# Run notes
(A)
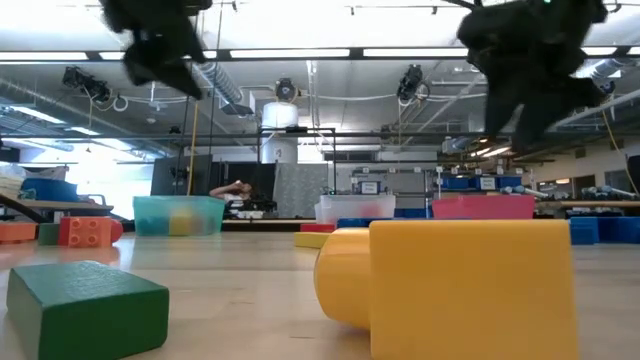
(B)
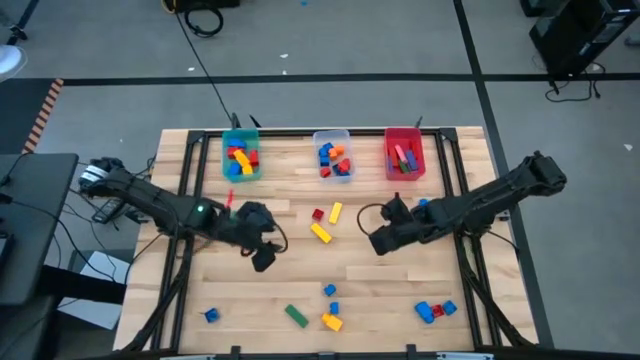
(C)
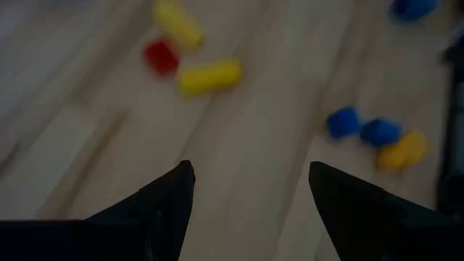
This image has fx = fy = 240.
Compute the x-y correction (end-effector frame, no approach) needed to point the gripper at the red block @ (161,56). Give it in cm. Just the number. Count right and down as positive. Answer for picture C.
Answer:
(-9.3, -4.6)
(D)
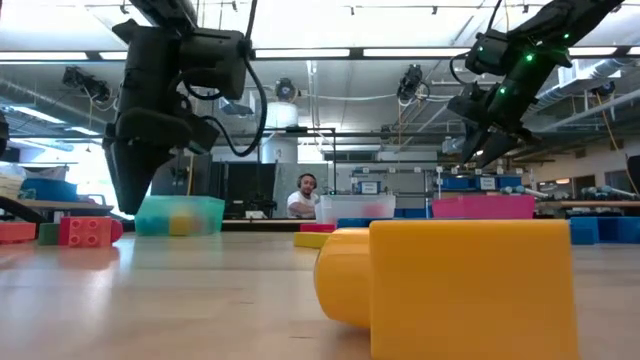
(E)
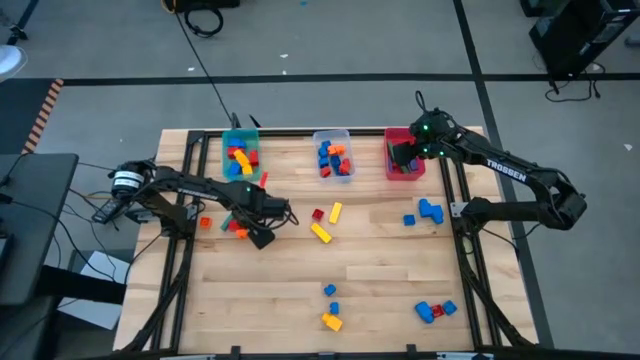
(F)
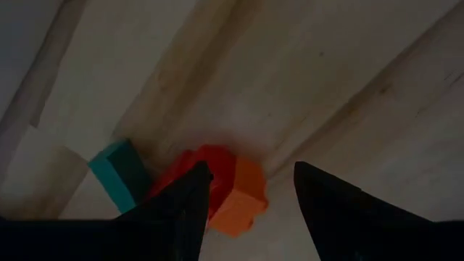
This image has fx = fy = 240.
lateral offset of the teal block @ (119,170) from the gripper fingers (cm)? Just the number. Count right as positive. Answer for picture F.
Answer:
-7.7
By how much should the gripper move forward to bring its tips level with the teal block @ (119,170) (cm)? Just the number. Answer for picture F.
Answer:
2.3
